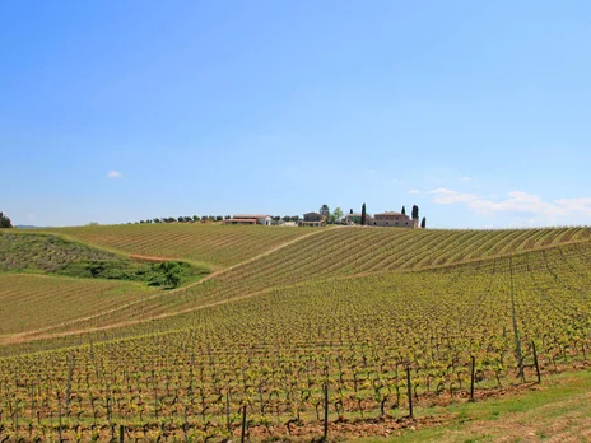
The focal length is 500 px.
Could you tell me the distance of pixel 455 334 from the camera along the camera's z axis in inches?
1254

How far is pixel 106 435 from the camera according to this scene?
18842mm

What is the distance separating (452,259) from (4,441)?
203 feet

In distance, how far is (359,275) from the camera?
67.1m

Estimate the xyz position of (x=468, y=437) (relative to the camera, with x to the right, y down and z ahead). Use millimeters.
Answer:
(4803, 6011, 14045)

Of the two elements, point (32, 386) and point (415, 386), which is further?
point (32, 386)

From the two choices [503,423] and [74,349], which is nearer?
[503,423]

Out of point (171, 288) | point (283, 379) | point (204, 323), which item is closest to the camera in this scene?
point (283, 379)

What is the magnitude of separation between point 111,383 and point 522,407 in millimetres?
20272

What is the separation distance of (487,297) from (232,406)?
31.3 m

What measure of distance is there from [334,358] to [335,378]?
4262mm

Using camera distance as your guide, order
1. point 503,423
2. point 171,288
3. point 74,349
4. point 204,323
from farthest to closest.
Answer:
point 171,288 > point 204,323 > point 74,349 > point 503,423

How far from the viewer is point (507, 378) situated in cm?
2098

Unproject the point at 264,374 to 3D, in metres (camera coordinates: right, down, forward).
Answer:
(-1.59, 7.86, 25.81)

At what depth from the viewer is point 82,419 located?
21404 mm

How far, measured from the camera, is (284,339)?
35.6 meters

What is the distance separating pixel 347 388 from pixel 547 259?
50.2 metres

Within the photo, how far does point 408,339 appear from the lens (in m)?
31.9

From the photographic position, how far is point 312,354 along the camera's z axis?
29607 millimetres

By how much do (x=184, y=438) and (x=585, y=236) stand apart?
245ft

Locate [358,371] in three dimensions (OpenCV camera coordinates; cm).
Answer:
(319, 757, 2550)

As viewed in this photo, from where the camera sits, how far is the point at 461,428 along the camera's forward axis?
15.1m
